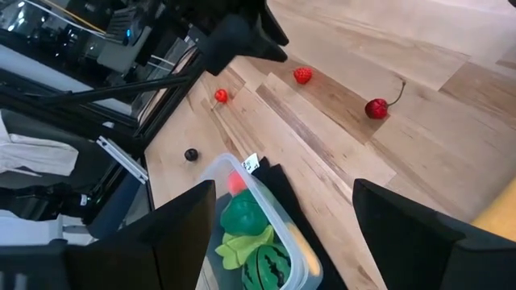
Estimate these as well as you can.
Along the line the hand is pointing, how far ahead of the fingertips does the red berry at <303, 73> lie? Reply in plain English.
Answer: To be level with the red berry at <303, 73>, the gripper must still advance 11.4in.
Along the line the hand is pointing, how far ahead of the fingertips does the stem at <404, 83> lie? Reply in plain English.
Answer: To be level with the stem at <404, 83>, the gripper must still advance 7.7in.
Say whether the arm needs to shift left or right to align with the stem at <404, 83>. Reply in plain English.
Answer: To grasp the stem at <404, 83>, the jaws have to slide right.
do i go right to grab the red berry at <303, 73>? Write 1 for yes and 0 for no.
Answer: 1
